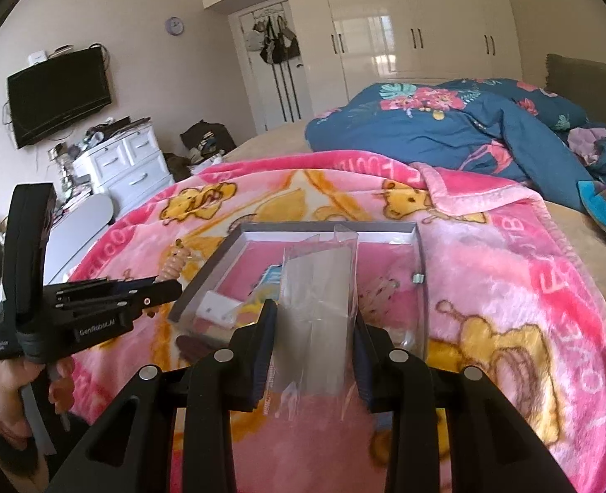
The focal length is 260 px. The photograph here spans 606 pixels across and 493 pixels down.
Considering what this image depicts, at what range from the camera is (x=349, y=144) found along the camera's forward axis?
0.592 metres

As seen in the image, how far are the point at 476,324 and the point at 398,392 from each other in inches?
9.39

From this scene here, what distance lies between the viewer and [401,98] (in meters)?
0.529

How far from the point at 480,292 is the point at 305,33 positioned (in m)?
2.773

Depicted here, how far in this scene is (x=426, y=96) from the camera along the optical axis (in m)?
0.484

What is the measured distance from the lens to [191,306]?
1.076ft

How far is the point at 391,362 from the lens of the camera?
0.072m

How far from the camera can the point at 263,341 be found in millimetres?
92

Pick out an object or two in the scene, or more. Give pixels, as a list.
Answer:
- grey cardboard tray (329, 227)
- clear plastic packet (317, 320)

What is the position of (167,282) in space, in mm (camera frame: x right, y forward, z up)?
(-114, 191, -30)

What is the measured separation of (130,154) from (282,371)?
1.659 metres

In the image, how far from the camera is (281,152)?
1.004 m

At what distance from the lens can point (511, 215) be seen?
35.4 cm

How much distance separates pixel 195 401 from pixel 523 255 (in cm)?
39.5

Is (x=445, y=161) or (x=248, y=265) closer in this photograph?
(x=248, y=265)

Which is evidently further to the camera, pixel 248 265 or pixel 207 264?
pixel 248 265

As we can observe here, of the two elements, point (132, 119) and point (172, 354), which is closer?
point (172, 354)

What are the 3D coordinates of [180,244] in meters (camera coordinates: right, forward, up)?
(-0.264, 0.503, 0.005)
